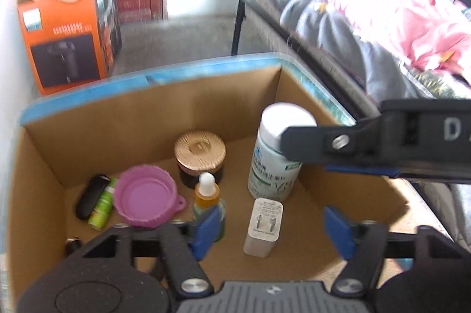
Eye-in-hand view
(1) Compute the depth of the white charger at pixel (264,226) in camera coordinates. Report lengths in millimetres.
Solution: That's 223 mm.
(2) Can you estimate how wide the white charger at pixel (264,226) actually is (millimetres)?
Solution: The white charger at pixel (264,226): about 28 mm.
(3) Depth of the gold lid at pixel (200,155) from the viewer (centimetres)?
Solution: That's 27.1 cm.
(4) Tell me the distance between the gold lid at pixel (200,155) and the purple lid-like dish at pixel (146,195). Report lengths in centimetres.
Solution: My estimate is 7.7 cm.
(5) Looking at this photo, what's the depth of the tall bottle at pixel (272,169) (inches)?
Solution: Roughly 9.8 in from the viewpoint.
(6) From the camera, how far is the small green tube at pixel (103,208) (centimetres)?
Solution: It's 23.1 cm away.
